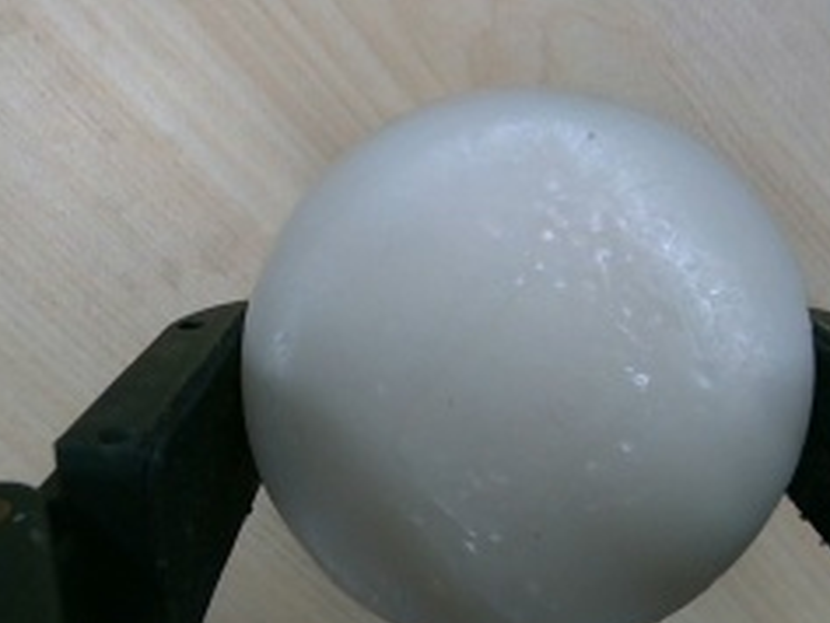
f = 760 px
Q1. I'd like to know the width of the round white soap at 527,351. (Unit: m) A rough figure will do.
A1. Best guess: 0.06 m.

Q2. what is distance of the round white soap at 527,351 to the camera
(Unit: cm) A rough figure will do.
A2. Approximately 7 cm.

